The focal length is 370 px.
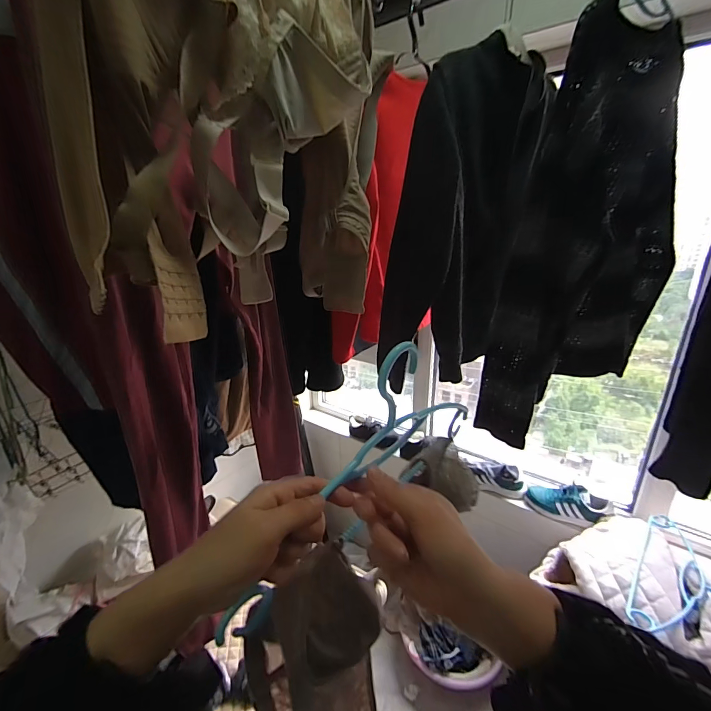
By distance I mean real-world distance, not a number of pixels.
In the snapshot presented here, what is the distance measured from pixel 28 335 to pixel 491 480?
136.4 centimetres

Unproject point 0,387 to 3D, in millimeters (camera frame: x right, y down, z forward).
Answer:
(-757, 68, 790)

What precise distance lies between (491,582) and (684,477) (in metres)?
0.439

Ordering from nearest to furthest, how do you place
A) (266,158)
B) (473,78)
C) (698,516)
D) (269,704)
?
(266,158), (269,704), (473,78), (698,516)

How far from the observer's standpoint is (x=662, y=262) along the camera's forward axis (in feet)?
2.428

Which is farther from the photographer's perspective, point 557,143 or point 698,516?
point 698,516

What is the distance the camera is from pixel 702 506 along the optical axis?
1.216 metres

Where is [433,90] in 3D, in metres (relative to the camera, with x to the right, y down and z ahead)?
(0.123, -0.418, 0.585)

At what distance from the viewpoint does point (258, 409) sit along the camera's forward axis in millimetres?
815

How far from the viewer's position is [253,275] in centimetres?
45.6

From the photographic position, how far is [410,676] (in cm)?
131.0

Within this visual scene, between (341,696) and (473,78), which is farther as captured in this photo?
(473,78)

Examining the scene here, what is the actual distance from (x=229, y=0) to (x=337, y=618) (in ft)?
1.708

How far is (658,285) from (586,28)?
507 millimetres

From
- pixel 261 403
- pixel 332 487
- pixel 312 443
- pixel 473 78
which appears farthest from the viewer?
pixel 312 443

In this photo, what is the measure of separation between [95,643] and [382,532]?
0.636 ft

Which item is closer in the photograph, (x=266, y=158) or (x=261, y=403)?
(x=266, y=158)

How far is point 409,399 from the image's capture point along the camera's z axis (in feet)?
5.183

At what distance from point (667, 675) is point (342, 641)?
0.802ft

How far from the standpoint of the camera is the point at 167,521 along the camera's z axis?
471 millimetres

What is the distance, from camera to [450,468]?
1.608 ft

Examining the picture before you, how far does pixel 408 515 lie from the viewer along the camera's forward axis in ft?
0.929

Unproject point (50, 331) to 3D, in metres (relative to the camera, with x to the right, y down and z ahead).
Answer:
(-0.398, -0.031, 0.484)
